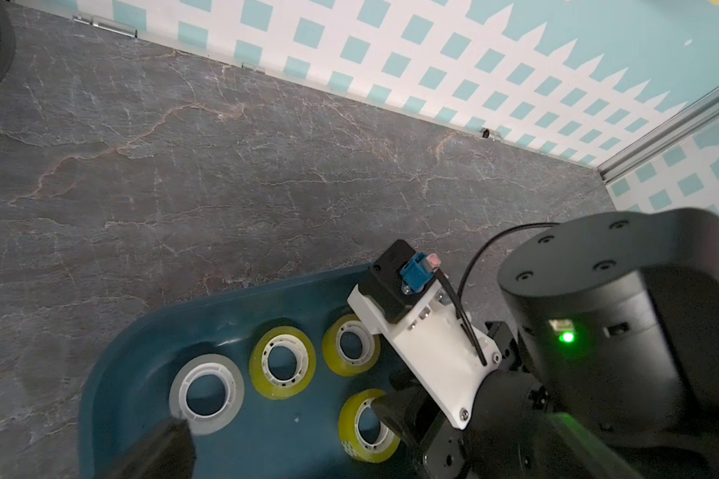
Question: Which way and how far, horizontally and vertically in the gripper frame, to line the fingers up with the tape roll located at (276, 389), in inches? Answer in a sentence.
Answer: Aligning the claw with the tape roll located at (276, 389) in the gripper frame takes 2.4 in left and 4.9 in down.

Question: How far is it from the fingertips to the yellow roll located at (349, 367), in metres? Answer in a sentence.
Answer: The gap between the jaw tips and the yellow roll located at (349, 367) is about 0.207 m.

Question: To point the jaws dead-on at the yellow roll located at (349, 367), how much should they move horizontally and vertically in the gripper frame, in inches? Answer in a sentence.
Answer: To line the gripper up with the yellow roll located at (349, 367) in its own frame, it should move 0.3 in left and 5.3 in down.

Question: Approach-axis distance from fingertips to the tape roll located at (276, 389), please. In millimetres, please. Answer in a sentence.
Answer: Depth-wise, along the approach, the tape roll located at (276, 389) lies in front of the fingers by 126 mm.

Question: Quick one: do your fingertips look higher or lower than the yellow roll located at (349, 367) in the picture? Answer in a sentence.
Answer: The fingertips are lower in the picture.

